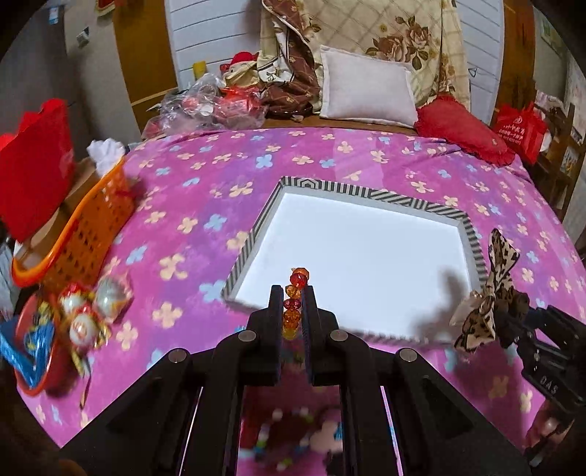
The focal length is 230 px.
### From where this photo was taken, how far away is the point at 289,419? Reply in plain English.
About 16.6 centimeters from the camera.

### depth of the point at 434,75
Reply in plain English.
The camera is 65.1 centimeters from the point at 434,75.

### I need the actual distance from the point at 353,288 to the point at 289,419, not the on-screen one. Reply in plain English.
17.0 centimeters

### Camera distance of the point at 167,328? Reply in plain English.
Maybe 24.0 centimeters.

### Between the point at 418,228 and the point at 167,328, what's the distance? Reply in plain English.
approx 39.5 centimeters

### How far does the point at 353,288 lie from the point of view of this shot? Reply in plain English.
Its depth is about 26.7 centimeters.

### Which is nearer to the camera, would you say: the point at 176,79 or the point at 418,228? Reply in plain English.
the point at 418,228

